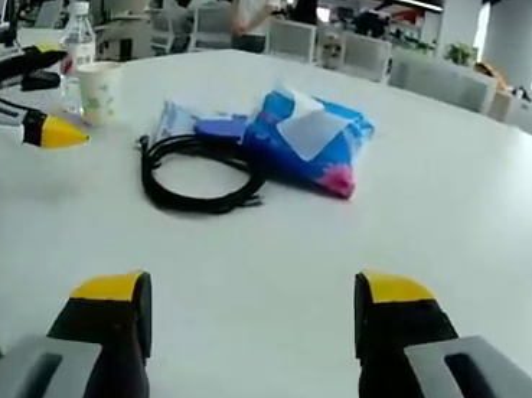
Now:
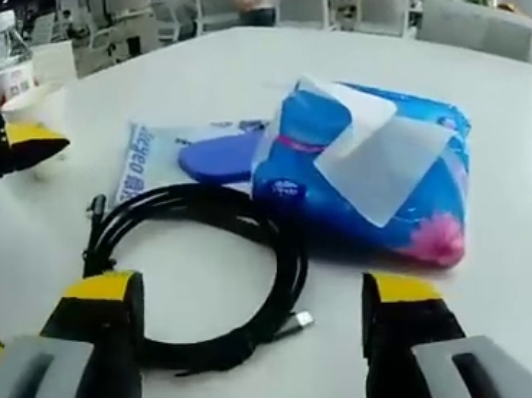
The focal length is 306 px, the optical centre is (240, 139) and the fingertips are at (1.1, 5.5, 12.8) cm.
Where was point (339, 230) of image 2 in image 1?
[285, 160]
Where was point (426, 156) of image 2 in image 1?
[334, 130]
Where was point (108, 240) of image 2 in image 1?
[154, 156]
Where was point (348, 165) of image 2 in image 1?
[292, 128]
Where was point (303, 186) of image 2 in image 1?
[269, 137]
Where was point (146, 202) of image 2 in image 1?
[177, 141]
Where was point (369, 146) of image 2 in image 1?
[305, 120]
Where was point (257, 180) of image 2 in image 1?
[246, 131]
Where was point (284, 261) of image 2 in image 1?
[254, 178]
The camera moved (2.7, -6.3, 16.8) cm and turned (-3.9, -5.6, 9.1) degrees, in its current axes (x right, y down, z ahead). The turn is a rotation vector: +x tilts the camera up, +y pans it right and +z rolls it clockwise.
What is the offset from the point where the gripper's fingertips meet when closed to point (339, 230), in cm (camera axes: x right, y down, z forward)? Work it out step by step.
In image 1: (285, 160)
Lens distortion: too large to triangulate
Estimated depth ≈ 17.7 cm
Right of the camera ≈ 6.2 cm
Down from the camera ≈ 5.6 cm
Offset = (right, down, depth) - fingertips = (6.2, 5.6, 17.7) - (1.1, 5.5, 12.8) = (5.1, 0.1, 4.9) cm
Would closing now pinch that exact spot? no
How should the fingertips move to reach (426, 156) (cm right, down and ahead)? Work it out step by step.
In image 1: (334, 130)
Lens distortion: large, but it has little effect on this depth
Without the rotation = (334, 130) rotated by (3.9, 5.6, -9.1) degrees = (364, 91)
Shift in y = 91 - 156 = -65 px
Pixels from centre = 91 - 139 = -48 px
Depth = (focal length * move down - pixels from centre * move ahead) / shift = (306 * (-6.3) - (-48) * 16.8) / (-65) = (-1927.8 - (-806.4)) / (-65) = -1121.4 / (-65) = 17.3 cm
Right of the camera ≈ 12.1 cm
Down from the camera ≈ 1.1 cm
Offset = (right, down, depth) - fingertips = (12.1, 1.1, 17.3) - (1.1, 5.5, 12.8) = (11.0, -4.4, 4.5) cm
Would closing now pinch that exact spot? no
